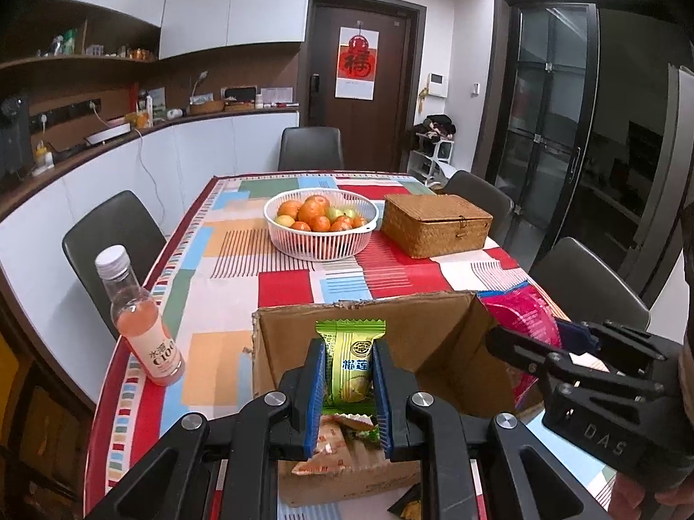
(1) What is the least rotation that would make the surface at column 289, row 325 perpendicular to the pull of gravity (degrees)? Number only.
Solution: 87
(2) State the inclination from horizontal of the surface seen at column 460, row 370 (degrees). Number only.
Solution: 87
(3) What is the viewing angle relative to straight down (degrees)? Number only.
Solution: 57
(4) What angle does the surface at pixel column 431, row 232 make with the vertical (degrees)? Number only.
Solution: 3
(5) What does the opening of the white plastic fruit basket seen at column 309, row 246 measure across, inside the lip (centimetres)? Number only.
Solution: 25.1
